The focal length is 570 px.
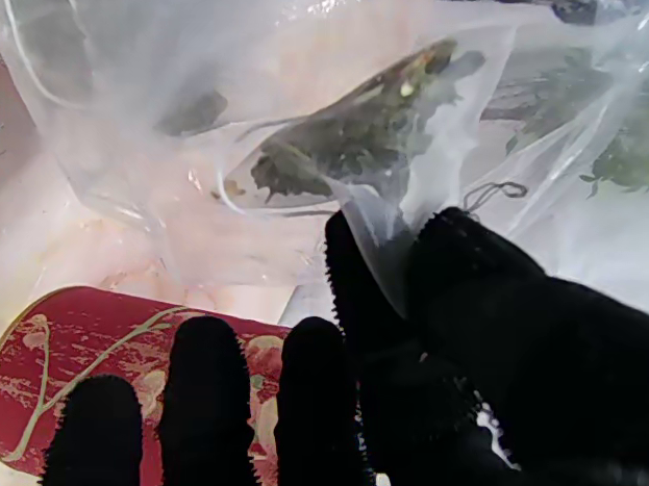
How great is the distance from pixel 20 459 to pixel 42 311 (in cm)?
7.2

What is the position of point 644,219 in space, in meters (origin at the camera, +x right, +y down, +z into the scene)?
(0.321, -0.023, 0.575)

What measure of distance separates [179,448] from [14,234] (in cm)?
20.3

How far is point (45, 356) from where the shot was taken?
26.2 cm

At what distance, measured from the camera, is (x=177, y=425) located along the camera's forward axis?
0.122 m

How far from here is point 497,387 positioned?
0.071 meters

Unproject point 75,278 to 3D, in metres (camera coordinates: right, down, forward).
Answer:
(-0.139, 0.020, 0.317)

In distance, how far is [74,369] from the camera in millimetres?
254

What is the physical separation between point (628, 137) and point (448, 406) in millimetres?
655

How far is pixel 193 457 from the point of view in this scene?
11.7 centimetres

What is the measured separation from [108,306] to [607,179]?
551mm

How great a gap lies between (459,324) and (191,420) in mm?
69

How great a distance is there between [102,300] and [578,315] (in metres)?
0.265

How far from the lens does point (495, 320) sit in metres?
0.075

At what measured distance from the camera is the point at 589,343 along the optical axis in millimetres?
64

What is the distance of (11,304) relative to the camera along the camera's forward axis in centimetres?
27.9

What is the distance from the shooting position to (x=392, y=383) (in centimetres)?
10.5

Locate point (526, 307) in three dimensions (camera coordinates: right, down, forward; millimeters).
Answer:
(26, 8, 73)
